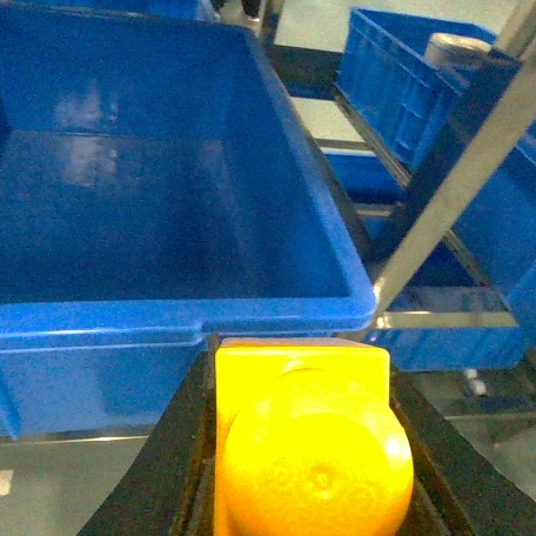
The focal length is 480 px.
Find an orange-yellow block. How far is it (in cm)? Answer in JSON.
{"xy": [314, 462], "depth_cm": 6.7}
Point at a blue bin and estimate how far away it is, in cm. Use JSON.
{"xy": [79, 207], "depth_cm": 58.4}
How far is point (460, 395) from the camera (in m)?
0.995
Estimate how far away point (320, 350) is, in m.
0.079
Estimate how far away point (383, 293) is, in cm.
48.9
